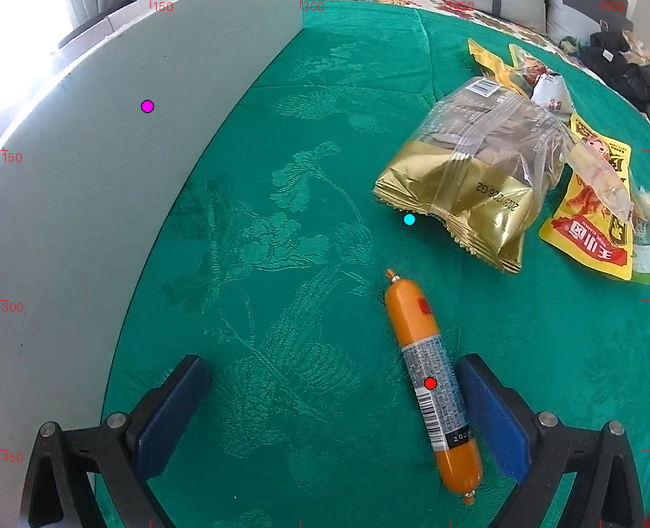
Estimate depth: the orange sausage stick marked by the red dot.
around 9.6 centimetres
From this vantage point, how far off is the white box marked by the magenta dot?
around 10.2 centimetres
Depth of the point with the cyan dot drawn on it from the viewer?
around 13.9 centimetres
